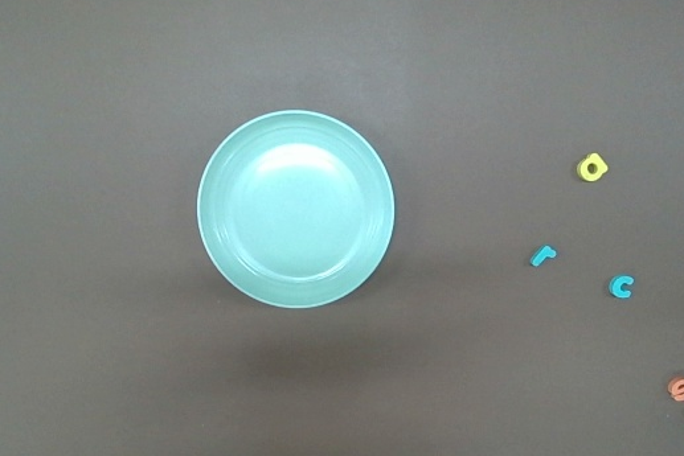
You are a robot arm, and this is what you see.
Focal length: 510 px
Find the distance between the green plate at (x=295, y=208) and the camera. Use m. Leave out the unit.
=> 0.533
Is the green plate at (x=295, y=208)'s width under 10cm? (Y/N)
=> N
